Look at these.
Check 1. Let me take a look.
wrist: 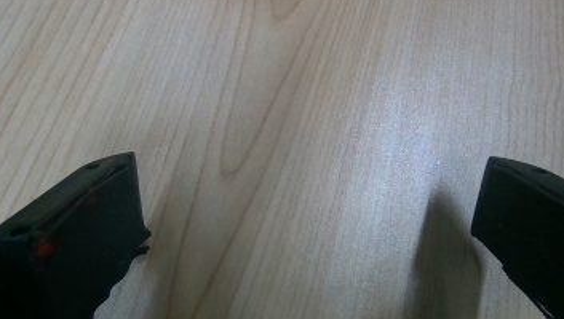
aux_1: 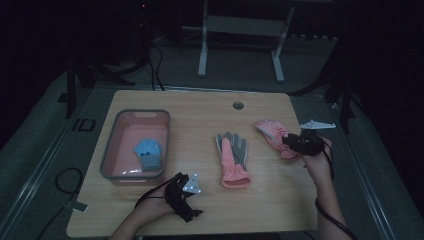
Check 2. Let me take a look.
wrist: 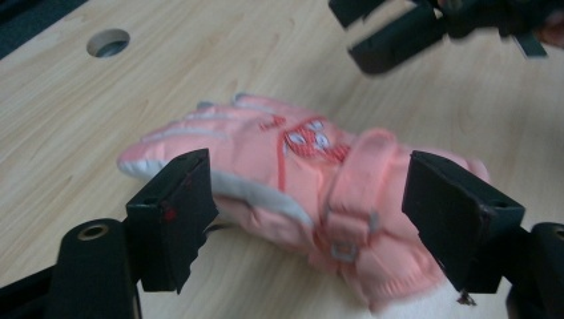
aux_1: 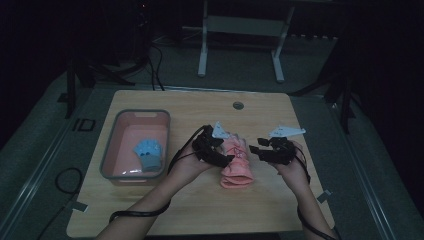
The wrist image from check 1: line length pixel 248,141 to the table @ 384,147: 4.2cm
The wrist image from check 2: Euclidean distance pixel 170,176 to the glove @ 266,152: 8.1cm
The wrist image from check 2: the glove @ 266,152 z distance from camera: 15.7cm
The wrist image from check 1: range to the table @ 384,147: 10.8cm
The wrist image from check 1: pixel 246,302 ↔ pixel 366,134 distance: 6.1cm
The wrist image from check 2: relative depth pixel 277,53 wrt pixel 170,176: 24.2cm
